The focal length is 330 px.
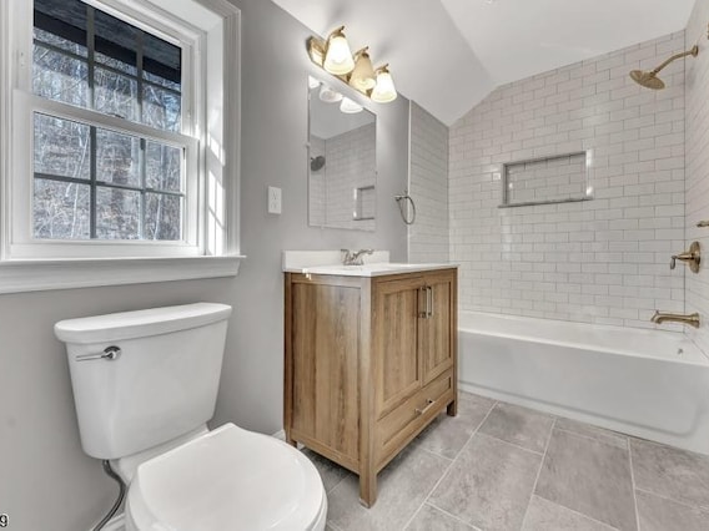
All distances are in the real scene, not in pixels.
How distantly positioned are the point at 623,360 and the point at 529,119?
6.45ft

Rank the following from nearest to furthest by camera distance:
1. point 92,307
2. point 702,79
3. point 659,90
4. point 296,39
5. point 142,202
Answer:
point 92,307
point 142,202
point 296,39
point 702,79
point 659,90

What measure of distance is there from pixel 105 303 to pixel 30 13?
2.96 ft

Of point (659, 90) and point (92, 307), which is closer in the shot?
point (92, 307)

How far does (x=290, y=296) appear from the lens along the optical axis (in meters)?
1.59

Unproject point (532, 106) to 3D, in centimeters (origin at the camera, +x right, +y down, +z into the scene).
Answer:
(145, -130, 280)

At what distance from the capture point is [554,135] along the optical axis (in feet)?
8.91

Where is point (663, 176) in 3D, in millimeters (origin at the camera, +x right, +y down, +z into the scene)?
(2084, -604, 2352)

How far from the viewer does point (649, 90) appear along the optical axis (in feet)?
7.79

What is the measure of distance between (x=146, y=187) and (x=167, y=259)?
32 centimetres

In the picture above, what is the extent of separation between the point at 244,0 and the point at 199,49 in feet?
0.92

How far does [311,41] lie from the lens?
5.53 feet

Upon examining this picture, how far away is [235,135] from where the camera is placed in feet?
4.45

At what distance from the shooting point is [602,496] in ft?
4.55

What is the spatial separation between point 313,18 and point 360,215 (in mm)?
1048

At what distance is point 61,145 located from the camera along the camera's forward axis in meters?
1.02

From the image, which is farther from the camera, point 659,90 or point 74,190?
point 659,90

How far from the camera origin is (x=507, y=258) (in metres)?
2.95

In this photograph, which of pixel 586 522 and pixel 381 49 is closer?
pixel 586 522

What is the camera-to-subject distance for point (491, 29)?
233cm

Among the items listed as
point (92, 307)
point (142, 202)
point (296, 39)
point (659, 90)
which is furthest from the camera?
point (659, 90)

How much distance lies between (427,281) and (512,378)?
3.43ft

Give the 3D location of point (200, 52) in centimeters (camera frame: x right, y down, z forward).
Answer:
(-65, -89, 137)
